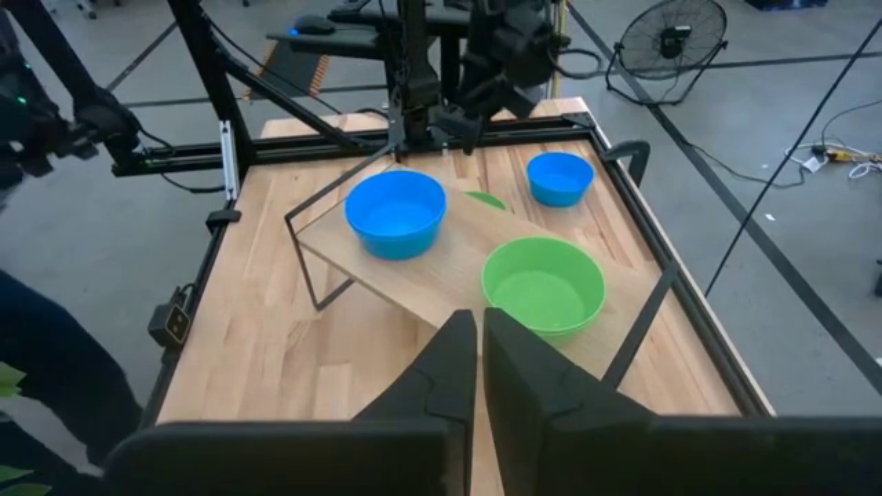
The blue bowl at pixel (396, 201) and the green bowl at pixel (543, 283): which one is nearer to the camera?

the green bowl

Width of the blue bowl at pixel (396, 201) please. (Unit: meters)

0.116 m

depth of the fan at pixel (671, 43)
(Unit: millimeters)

2554 mm

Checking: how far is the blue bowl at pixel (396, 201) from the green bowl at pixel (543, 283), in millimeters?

221 mm

